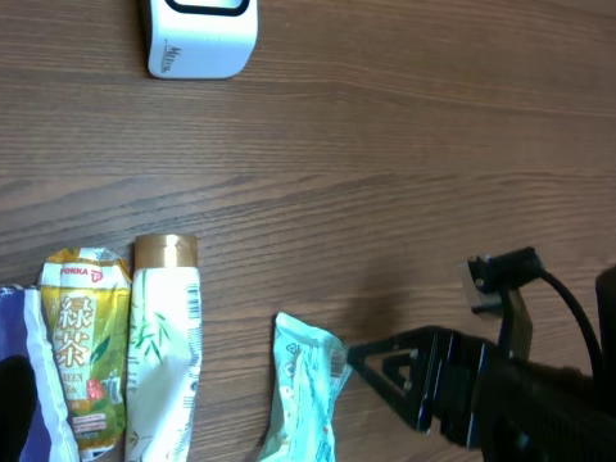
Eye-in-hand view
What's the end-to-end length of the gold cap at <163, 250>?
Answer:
The length of the gold cap at <163, 250> is about 0.046 m.
